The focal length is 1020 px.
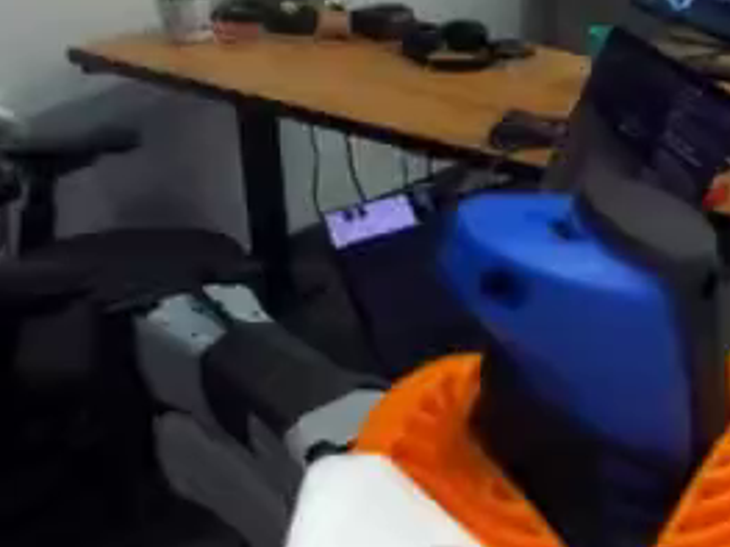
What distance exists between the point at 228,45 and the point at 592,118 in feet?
4.27

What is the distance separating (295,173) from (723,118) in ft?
7.49

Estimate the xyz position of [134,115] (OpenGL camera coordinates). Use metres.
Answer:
(-0.543, 0.385, -2.660)

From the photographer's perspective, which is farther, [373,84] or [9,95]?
[9,95]

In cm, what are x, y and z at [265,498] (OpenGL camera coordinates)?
(-5.1, -12.0, -56.1)

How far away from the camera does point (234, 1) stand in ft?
8.25

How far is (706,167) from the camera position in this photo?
0.98m

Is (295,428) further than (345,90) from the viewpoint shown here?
No

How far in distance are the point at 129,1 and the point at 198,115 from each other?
0.34 m

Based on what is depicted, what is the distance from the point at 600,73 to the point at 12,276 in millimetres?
888

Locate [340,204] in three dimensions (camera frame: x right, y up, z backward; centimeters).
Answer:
(-6.9, 22.0, -332.2)

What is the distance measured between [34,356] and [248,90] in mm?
632

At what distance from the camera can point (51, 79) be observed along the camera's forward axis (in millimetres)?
2474

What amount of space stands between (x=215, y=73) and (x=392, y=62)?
355mm

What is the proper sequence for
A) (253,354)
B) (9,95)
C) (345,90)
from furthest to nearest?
(9,95) > (345,90) > (253,354)

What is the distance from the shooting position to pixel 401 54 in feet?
7.37

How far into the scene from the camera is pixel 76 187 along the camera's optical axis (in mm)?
2589

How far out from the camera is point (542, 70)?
2.11 metres

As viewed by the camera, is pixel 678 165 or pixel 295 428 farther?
pixel 678 165

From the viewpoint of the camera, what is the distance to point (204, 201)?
9.495ft

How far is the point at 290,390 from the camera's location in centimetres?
51.4

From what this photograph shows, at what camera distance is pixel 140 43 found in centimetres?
235.6

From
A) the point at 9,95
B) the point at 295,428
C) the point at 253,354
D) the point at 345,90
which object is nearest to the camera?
the point at 295,428
